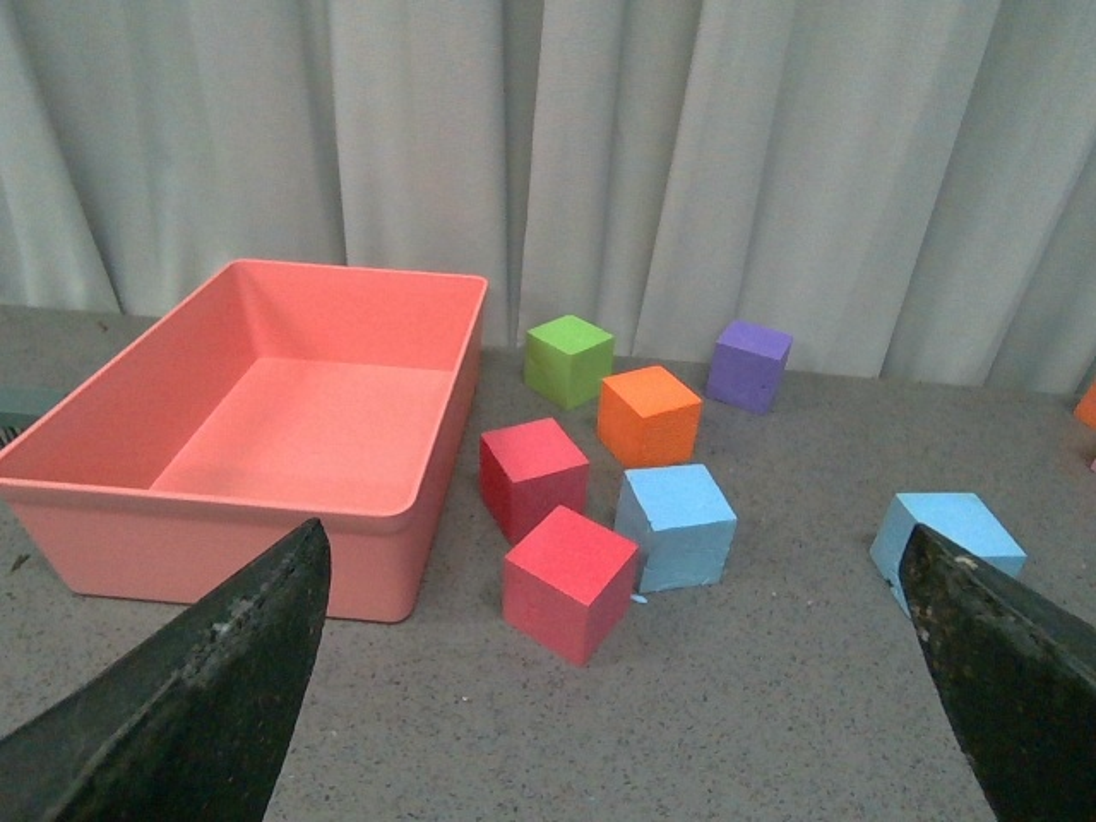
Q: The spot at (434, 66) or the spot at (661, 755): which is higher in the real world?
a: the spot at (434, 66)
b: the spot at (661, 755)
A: a
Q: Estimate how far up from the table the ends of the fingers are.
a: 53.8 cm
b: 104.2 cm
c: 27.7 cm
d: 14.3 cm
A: c
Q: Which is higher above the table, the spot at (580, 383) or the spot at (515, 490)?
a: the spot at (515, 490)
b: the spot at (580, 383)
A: a
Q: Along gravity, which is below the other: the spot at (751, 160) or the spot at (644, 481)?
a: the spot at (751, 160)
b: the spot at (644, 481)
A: b
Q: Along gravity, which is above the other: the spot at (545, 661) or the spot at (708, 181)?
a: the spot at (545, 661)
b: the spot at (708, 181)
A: b
